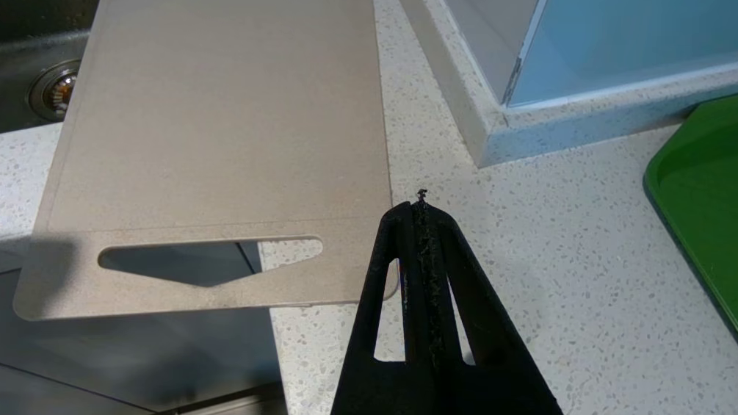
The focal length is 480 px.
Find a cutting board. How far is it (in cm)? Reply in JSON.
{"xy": [223, 130], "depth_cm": 37.6}
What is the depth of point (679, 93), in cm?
35.1
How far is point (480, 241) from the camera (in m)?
0.336
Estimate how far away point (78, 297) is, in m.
0.313
